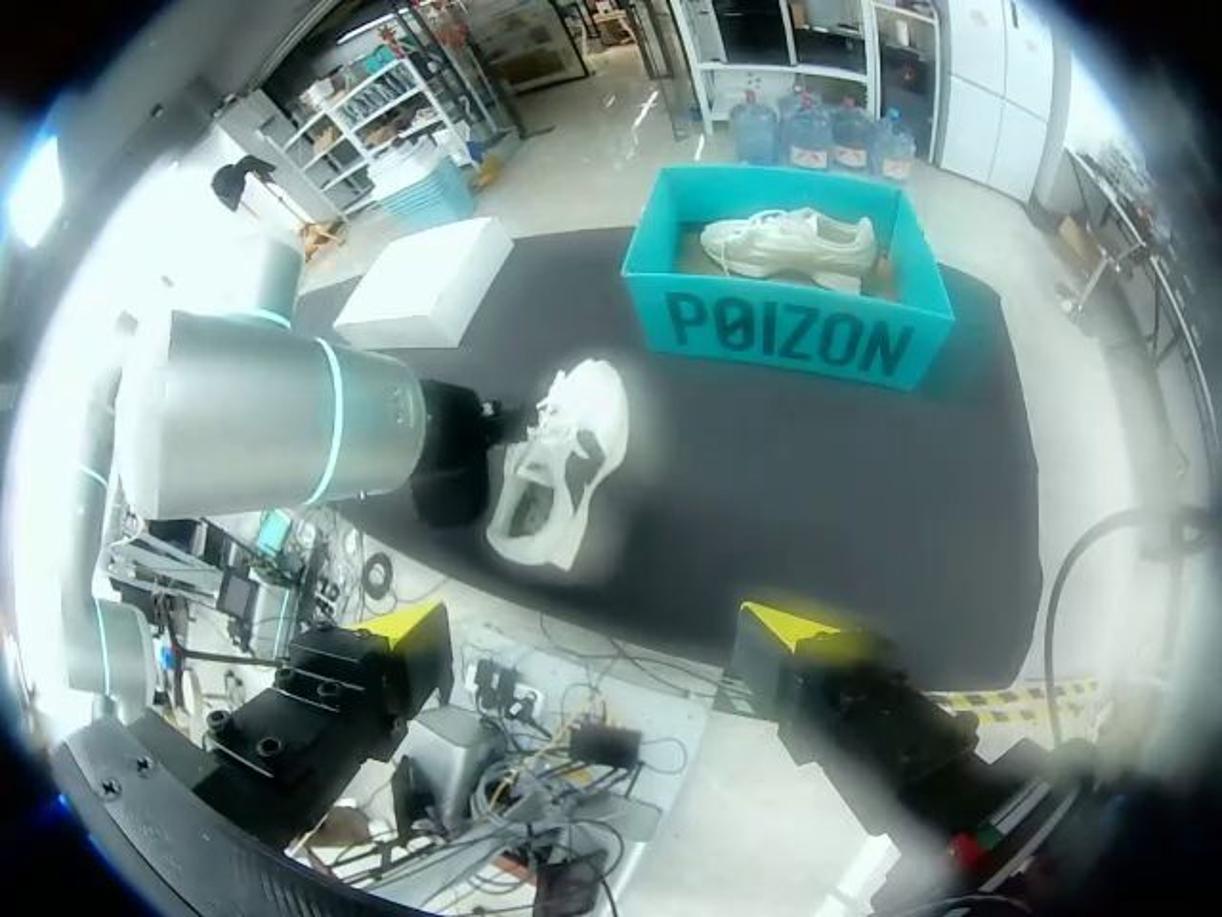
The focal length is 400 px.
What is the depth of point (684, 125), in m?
2.011
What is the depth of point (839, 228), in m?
0.447
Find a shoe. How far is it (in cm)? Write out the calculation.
Position in the image: (575, 447)
Endpoints: (514, 560), (608, 366)
Size in the image = sqrt((608 - 514)^2 + (560 - 366)^2) = 216 px
True size: about 27.8 cm
Depth = focal length * true size / size in the image = 400 * 27.8 / 216 = 51.5 cm
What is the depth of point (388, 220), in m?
3.061
